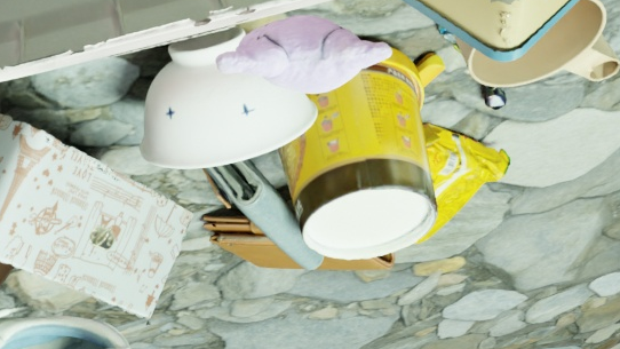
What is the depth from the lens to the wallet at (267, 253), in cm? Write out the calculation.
Opposite edges: (201, 217), (392, 267)
Actual size across the line of sight ≈ 16.5 cm
Apparent size = √((392 - 201)² + (267 - 217)²) = 197 px
Focal length ≈ 1050 px
Depth = focal length · actual size / apparent size = 1050 · 16.5 / 197 = 87.9 cm
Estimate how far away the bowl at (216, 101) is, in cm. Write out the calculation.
Opposite edges: (144, 109), (317, 109)
Actual size across the line of sight ≈ 11.1 cm
Apparent size = 317 - 144 = 173 px
Depth = focal length · actual size / apparent size = 1050 · 11.1 / 173 = 67.4 cm
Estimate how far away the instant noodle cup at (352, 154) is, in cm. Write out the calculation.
Opposite edges: (393, 50), (393, 252)
Actual size across the line of sight ≈ 14.2 cm
Apparent size = 252 - 50 = 202 px
Depth = focal length · actual size / apparent size = 1050 · 14.2 / 202 = 73.8 cm
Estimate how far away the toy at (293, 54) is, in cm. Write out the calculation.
Opposite edges: (216, 63), (391, 49)
Actual size across the line of sight ≈ 9.1 cm
Apparent size = √((391 - 216)² + (63 - 49)²) = 176 px
Depth = focal length · actual size / apparent size = 1050 · 9.1 / 176 = 54.3 cm
